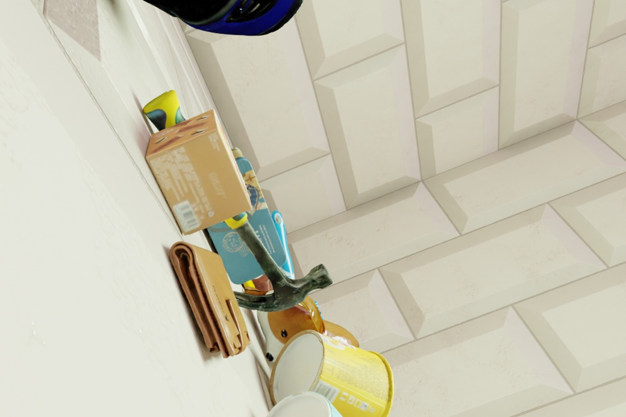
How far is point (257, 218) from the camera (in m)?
0.71
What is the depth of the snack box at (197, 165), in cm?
58.6
